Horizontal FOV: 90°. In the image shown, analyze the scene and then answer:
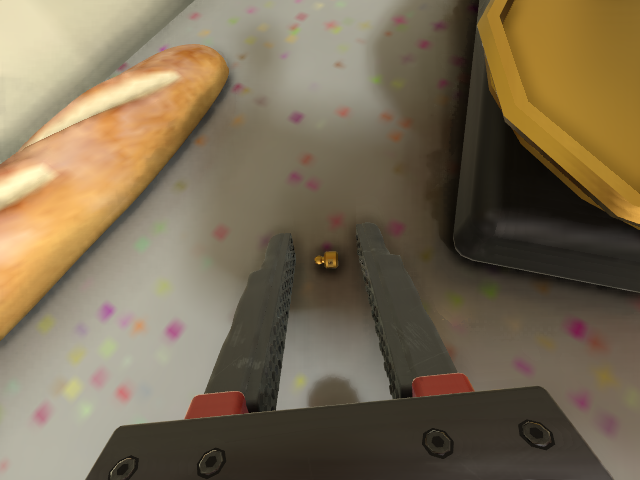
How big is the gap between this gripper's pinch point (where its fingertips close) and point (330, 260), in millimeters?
12

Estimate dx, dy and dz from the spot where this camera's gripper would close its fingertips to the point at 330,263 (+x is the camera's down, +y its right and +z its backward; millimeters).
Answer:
(11, 3, -6)

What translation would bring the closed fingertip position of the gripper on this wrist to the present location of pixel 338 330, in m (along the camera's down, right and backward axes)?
(0.046, 0.007, -0.001)

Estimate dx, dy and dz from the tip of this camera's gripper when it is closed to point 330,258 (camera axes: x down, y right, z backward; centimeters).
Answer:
(0.9, 0.3, -0.6)

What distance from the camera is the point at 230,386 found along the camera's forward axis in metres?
0.08

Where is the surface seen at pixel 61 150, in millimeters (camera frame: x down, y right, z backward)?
(-48, -138, -171)

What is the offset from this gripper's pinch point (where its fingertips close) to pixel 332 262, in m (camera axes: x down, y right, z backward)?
(0.011, 0.004, -0.006)

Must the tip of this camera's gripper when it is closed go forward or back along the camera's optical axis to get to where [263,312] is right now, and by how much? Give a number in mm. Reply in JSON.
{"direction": "back", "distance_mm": 63}

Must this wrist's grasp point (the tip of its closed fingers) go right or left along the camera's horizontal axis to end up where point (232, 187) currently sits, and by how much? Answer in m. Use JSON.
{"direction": "left", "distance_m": 0.060}

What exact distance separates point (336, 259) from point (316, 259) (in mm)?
11

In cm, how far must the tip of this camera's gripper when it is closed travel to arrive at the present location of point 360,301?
3.8

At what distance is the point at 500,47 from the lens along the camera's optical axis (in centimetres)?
10.4

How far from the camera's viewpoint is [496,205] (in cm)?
13.5

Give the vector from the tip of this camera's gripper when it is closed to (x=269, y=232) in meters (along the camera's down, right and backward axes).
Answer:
(-0.006, -0.033, -0.026)

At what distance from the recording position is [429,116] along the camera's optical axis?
215mm

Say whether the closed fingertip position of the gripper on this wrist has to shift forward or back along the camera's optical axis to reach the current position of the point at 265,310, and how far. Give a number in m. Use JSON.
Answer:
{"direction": "back", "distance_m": 0.061}

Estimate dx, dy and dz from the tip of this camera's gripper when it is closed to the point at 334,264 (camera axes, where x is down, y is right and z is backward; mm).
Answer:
(12, 5, -7)

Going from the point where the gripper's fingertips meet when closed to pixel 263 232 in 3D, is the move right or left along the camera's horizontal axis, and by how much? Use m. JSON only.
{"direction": "left", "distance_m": 0.037}
